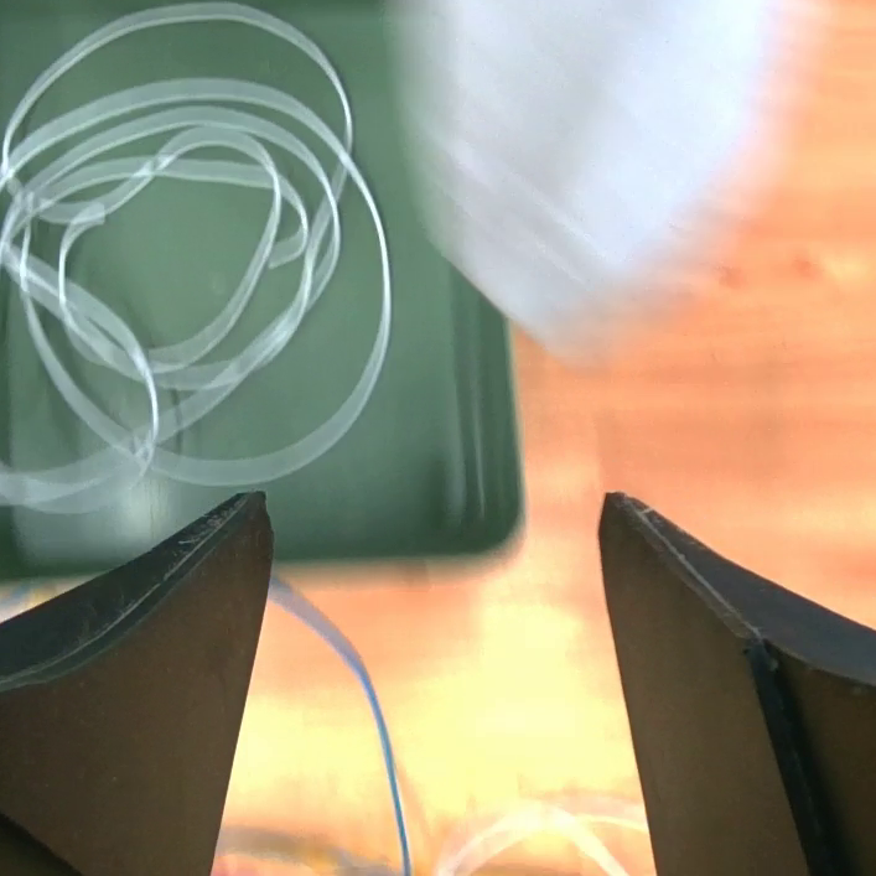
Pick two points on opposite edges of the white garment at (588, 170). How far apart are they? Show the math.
Real size: about 12.4 cm
Edge pixels: (424, 170), (756, 170)
Size in pixels = 756 - 424 = 332 px
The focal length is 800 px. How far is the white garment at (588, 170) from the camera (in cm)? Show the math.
Depth = focal length * real size / size in pixels = 800 * 12.4 / 332 = 29.9 cm
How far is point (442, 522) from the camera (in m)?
0.279
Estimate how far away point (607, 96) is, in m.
0.293
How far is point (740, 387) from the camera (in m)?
0.290
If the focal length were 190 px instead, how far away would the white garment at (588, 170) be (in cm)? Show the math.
Depth = focal length * real size / size in pixels = 190 * 12.4 / 332 = 7.1 cm
